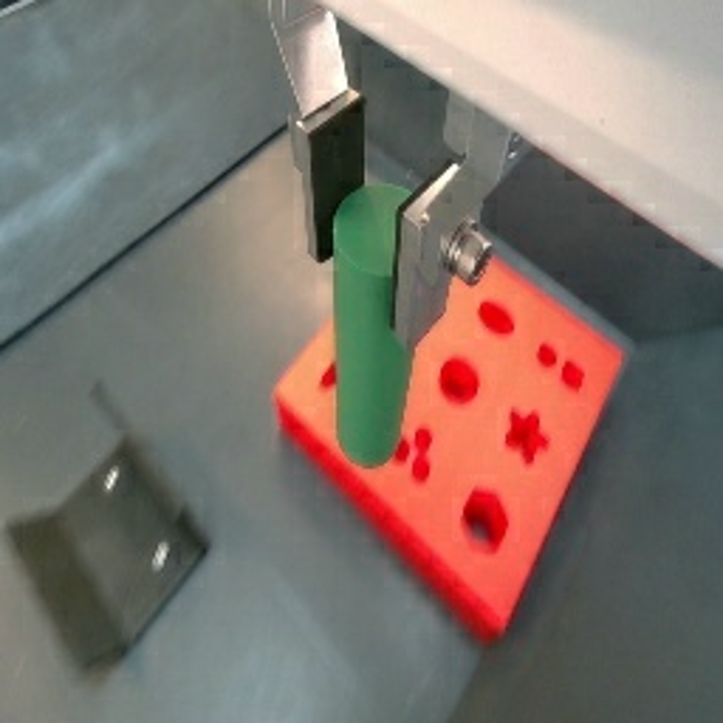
What is the depth value of the spot at 622,249? No need to be exact.
17 inches.
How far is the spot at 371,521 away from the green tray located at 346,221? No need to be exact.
This image doesn't seem to have a green tray in it.
Is a green peg in the frame?
Yes.
